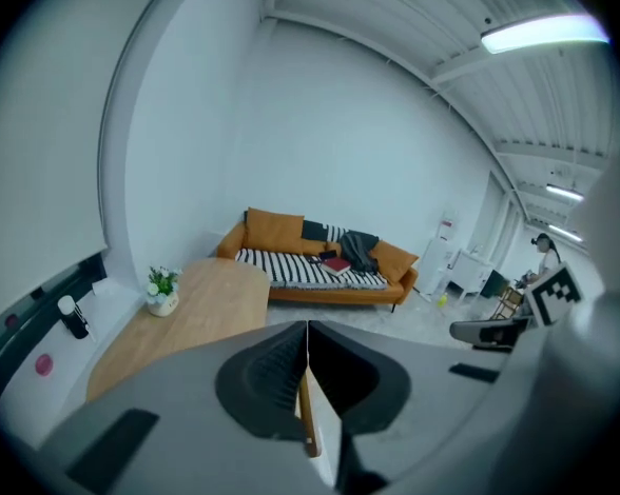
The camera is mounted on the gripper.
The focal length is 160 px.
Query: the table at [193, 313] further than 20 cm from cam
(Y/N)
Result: Y
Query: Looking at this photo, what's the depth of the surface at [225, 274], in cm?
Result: 79.2
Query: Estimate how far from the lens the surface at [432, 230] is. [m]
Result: 2.002
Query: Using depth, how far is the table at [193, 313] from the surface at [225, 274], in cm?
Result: 30.3
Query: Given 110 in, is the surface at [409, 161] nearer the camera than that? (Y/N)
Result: Y
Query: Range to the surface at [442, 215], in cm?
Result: 194.3
